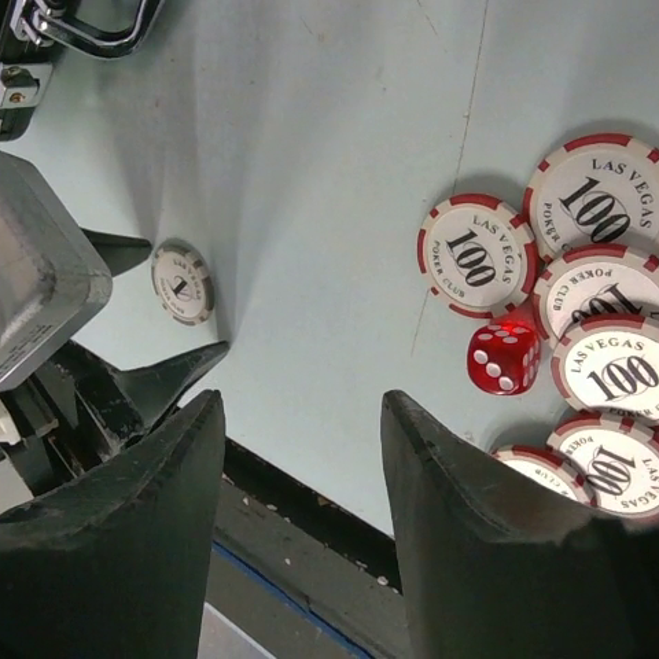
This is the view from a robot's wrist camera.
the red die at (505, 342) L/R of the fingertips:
Right.
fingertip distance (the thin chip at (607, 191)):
9.7cm.
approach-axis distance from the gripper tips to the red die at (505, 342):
2.9cm.
